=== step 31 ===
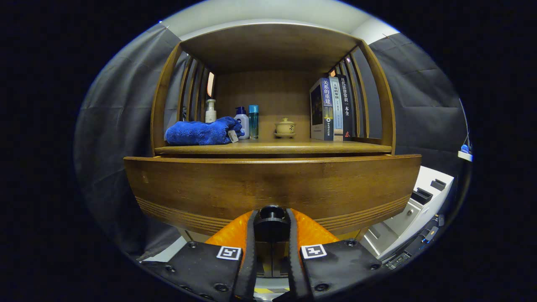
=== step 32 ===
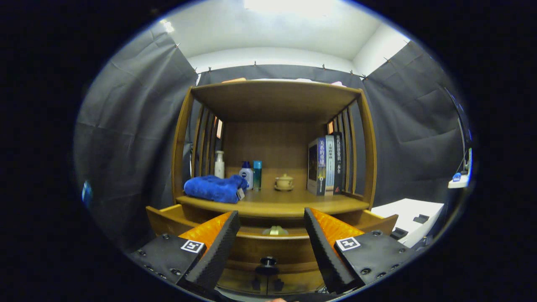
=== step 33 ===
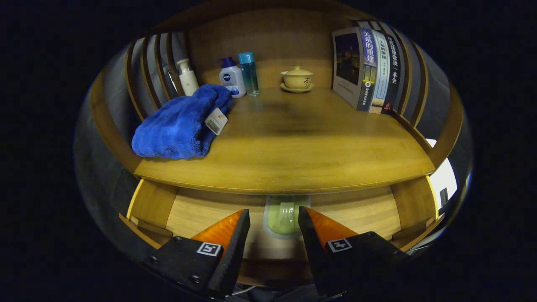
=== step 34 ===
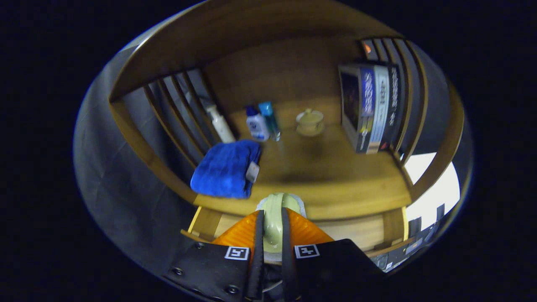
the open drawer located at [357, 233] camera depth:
0.23 m
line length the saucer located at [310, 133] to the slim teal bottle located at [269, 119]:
0.14 m
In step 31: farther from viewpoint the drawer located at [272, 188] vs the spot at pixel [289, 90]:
The spot at pixel [289, 90]
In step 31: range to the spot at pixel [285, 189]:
0.14 m
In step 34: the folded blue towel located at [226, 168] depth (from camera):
0.32 m
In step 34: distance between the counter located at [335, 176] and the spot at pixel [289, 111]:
0.28 m
